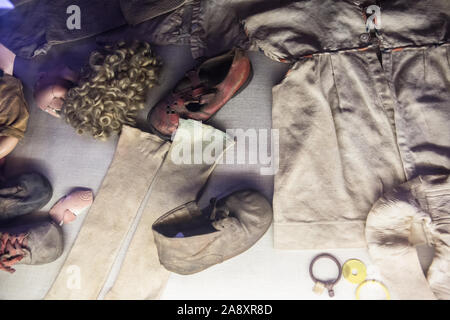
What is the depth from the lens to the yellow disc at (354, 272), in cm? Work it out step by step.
Opposite edges: (354, 258), (354, 284)
True size across the view: about 3.0 cm
Apparent size = 284 - 258 = 26 px
Focal length: about 410 px
Distance from the camera = focal length * true size / apparent size = 410 * 3.0 / 26 = 47.3 cm
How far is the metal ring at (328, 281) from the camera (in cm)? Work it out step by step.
Opposite edges: (329, 252), (330, 297)
True size across the view: about 5.3 cm
Apparent size = sqrt((330 - 329)^2 + (297 - 252)^2) = 45 px
Distance from the camera = focal length * true size / apparent size = 410 * 5.3 / 45 = 48.3 cm
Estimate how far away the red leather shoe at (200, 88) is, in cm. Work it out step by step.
Opposite edges: (158, 134), (246, 52)
True size across the view: about 14.7 cm
Apparent size = sqrt((246 - 158)^2 + (134 - 52)^2) = 120 px
Distance from the camera = focal length * true size / apparent size = 410 * 14.7 / 120 = 50.2 cm
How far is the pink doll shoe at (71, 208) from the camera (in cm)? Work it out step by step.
Opposite edges: (54, 220), (90, 189)
True size across the view: about 6.0 cm
Apparent size = sqrt((90 - 54)^2 + (220 - 189)^2) = 48 px
Distance from the camera = focal length * true size / apparent size = 410 * 6.0 / 48 = 51.2 cm
